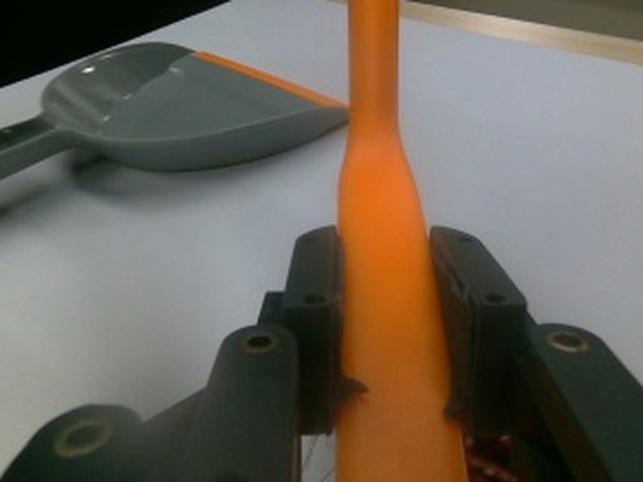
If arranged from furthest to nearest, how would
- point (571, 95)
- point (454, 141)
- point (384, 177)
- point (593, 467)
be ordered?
1. point (571, 95)
2. point (454, 141)
3. point (384, 177)
4. point (593, 467)

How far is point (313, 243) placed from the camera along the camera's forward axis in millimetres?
104

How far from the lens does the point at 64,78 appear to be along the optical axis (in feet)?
1.01

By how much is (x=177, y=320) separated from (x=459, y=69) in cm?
26.1

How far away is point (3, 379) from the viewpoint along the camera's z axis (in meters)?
0.18

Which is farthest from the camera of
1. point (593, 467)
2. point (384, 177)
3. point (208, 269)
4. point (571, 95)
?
point (571, 95)

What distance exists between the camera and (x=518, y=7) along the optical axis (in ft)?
4.44

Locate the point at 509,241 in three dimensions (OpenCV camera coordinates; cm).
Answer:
(8.3, 0.0, 20.6)

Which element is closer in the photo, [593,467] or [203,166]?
[593,467]

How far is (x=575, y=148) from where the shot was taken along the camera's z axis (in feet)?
0.83

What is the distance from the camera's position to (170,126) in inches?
12.32

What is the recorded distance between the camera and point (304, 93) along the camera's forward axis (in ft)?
1.05

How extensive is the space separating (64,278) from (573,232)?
228mm

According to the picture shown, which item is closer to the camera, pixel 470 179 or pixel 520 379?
pixel 520 379

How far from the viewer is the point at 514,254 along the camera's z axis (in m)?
0.20

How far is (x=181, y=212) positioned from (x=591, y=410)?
0.725 feet

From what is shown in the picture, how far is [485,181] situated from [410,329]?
0.17 m

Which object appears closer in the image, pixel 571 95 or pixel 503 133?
pixel 503 133

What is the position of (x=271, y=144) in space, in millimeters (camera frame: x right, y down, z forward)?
(-27, -55, 271)

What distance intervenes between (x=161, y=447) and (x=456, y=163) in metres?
0.22

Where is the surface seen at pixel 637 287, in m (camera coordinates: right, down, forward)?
(0.123, 0.018, 0.180)

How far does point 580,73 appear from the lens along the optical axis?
0.31m
